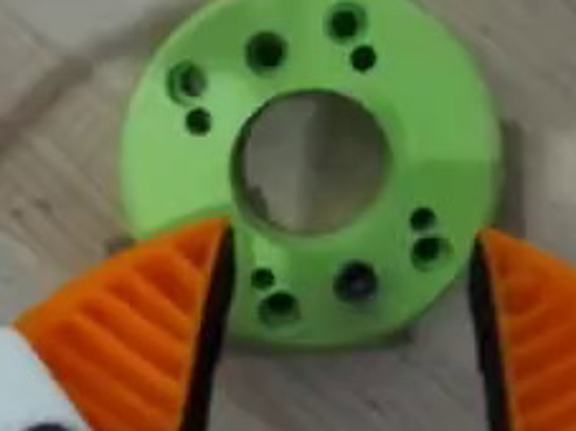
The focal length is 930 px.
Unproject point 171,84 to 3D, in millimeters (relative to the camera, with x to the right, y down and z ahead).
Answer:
(-26, -30, 211)

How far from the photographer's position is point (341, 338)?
0.734 feet

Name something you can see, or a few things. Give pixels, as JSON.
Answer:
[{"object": "green ring disc", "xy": [313, 153]}]

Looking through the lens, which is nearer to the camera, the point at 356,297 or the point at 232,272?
the point at 232,272

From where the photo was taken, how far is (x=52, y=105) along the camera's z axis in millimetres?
229

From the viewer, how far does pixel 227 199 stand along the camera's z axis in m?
0.21

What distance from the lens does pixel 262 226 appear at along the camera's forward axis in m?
0.22

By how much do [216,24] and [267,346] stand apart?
0.08 metres

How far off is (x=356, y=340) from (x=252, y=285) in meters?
0.03

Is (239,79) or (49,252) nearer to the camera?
(239,79)

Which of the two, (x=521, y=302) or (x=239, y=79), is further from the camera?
(x=239, y=79)

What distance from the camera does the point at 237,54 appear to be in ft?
0.68

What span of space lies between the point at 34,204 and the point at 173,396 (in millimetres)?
98

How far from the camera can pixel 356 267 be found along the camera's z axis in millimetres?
221

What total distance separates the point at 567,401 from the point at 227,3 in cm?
11.2

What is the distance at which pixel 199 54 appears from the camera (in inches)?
8.17

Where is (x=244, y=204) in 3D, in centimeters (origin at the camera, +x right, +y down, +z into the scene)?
(-1.0, -0.3, 22.3)

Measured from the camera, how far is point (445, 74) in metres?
0.21
